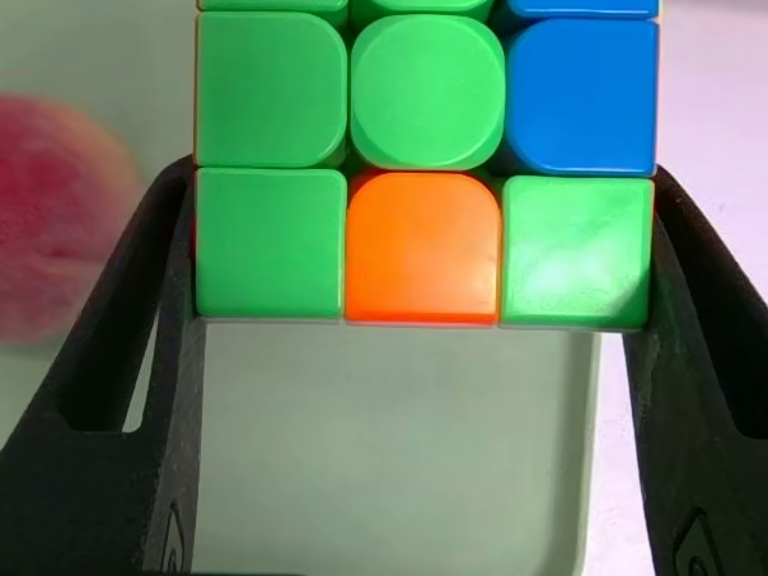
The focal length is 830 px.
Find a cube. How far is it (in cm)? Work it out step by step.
Location: (576, 248)
Edge pixels: (576, 325), (578, 178)
Apparent span = √((578 − 576)² + (325 − 178)²) = 147 px
Physical span ≈ 1.9 cm
Depth = focal length × physical span ÷ apparent span = 830 × 1.9 ÷ 147 = 10.7 cm
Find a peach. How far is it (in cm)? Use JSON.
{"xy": [5, 191], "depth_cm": 20.6}
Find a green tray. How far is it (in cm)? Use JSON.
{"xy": [396, 452], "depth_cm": 26.6}
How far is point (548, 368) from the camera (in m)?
0.272
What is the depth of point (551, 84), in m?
0.108
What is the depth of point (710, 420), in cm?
8.5
